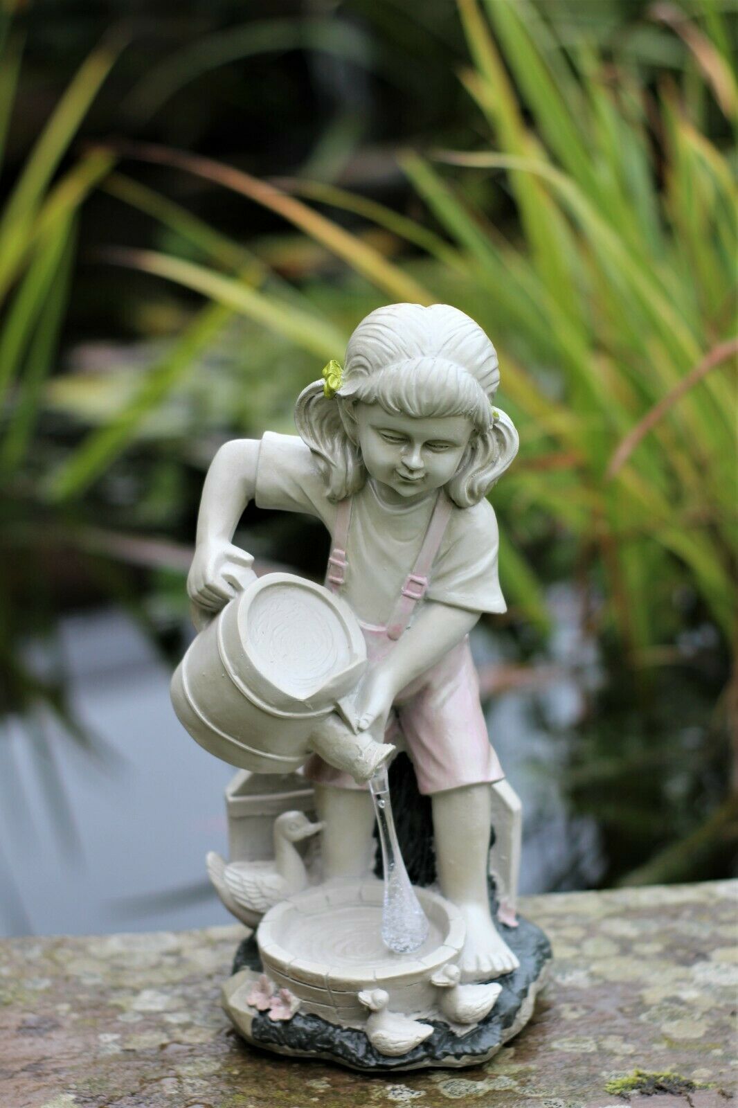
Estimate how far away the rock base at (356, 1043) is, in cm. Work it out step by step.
Opposite edges: (224, 1002), (543, 984)
Physical size ≈ 13.9 cm
Apparent size = √((543 − 224)² + (1002 − 984)²) = 320 px
Focal length ≈ 3080 px
Distance = focal length × physical size ÷ apparent size = 3080 × 13.9 ÷ 320 = 133.8 cm
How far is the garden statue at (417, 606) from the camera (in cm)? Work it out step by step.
Opposite edges: (379, 307), (422, 1069)
Physical size ≈ 33.4 cm
Apparent size = √((422 − 379)² + (1069 − 307)²) = 763 px
Distance = focal length × physical size ÷ apparent size = 3080 × 33.4 ÷ 763 = 134.8 cm
